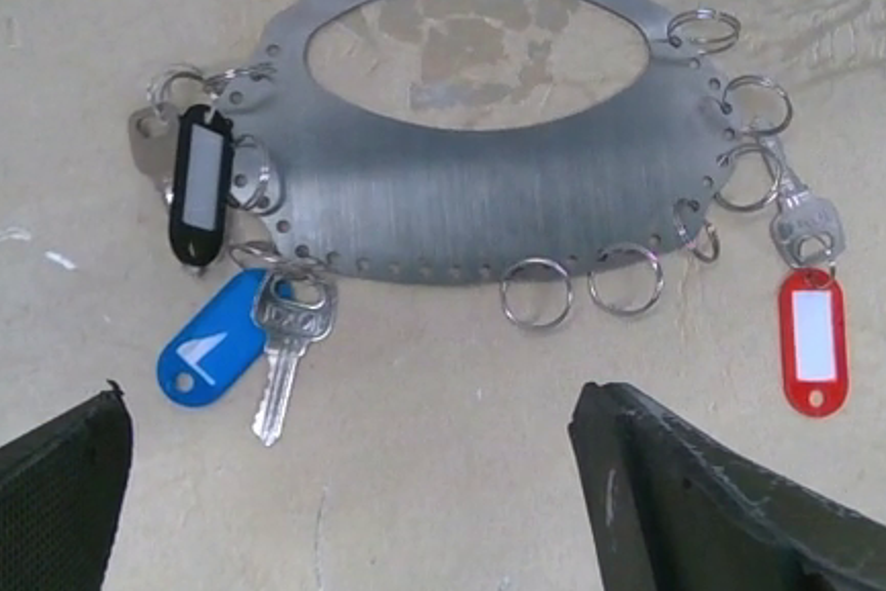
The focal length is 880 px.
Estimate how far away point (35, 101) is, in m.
0.271
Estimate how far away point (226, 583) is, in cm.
26.2
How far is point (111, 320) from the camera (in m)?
0.267
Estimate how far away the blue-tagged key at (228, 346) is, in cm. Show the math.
Physical size ≈ 2.2 cm
Edges: (195, 315), (249, 365)
Size in the image = √((249 − 195)² + (365 − 315)²) = 74 px
Distance from the camera = focal length × physical size ÷ size in the image = 880 × 2.2 ÷ 74 = 26.2 cm
